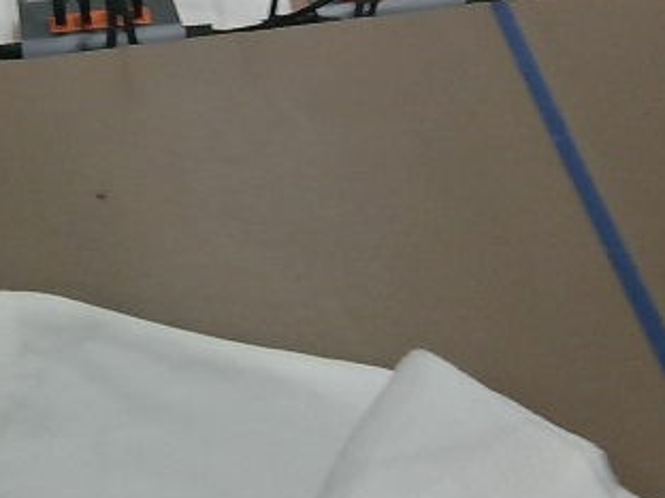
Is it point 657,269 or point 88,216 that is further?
point 657,269

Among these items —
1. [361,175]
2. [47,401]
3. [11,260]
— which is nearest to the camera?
[47,401]

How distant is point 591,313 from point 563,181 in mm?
65

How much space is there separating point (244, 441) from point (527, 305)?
0.133 m

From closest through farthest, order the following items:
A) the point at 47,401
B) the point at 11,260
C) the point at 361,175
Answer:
the point at 47,401, the point at 11,260, the point at 361,175

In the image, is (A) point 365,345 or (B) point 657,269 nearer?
(A) point 365,345

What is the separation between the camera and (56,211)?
16.01 inches

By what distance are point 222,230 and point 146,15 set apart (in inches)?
7.89

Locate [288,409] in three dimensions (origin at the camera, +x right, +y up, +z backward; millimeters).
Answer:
(-17, -61, -385)

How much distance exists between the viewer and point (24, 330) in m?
0.378

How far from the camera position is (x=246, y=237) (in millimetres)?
417

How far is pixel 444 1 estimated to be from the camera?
23.14 inches

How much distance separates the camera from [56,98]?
1.420 feet

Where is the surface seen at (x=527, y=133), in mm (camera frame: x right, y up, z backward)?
(90, 55, -469)

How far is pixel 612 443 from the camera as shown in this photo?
0.404m

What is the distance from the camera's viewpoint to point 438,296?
1.379ft

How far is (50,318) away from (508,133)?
0.740 ft

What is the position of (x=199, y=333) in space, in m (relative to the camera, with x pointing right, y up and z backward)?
(-0.053, -0.033, -0.394)

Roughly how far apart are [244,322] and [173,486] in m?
0.070

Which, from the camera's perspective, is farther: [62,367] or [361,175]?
[361,175]

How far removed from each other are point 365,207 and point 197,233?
0.075m

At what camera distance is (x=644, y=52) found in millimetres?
506

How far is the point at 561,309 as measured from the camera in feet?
1.403
